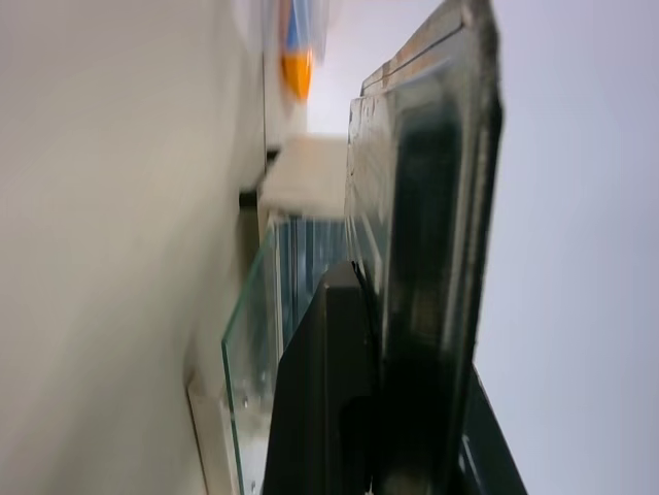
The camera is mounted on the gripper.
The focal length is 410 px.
The photo places point (234, 130) at a depth of 29.0 cm.
The distance from the camera to point (257, 73) comes out to 33.5 cm.
Point (243, 32) is at a depth of 28.8 cm.
Measured from the camera, point (359, 291) is 7.3 cm away.
Point (237, 21) sits 27.3 cm from the camera.
The distance between the lens and point (361, 349) is 6.3 cm.
Point (359, 291) and point (361, 349) are 1.3 cm apart.
